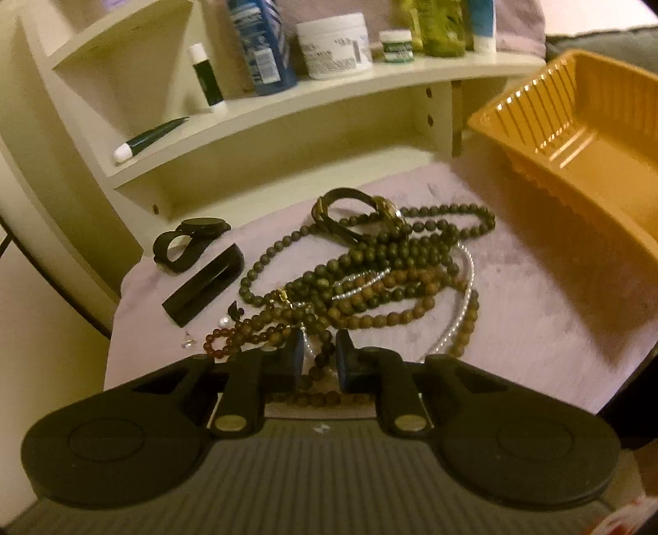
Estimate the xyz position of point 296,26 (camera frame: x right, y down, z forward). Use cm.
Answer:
(-2.2, -19.9, 21.0)

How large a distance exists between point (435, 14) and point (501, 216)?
204mm

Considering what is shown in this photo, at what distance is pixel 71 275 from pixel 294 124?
1.161ft

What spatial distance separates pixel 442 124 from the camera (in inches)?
11.09

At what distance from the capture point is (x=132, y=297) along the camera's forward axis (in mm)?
232

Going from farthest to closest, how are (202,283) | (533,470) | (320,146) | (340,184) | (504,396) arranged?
(320,146) > (340,184) > (202,283) > (504,396) > (533,470)

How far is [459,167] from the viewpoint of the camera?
0.851 ft

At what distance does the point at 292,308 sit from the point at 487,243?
0.140 metres

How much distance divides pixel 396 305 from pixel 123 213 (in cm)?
24.5

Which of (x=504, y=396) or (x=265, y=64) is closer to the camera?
(x=504, y=396)

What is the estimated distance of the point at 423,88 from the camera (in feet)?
0.925

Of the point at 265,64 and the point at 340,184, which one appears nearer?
the point at 265,64

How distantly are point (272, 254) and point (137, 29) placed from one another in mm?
256

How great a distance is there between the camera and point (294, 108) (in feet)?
0.724

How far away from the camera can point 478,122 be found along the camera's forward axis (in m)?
0.224

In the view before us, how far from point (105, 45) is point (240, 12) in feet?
0.441

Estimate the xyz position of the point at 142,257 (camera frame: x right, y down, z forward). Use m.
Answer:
(-0.186, 0.000, 0.281)

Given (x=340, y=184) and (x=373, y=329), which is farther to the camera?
(x=340, y=184)

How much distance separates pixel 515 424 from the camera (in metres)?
0.051

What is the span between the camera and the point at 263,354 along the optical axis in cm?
9.5

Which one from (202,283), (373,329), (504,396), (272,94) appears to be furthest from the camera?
(272,94)

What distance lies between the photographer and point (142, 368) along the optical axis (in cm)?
18.0

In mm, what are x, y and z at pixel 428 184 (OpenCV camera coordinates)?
(91, -63, 250)
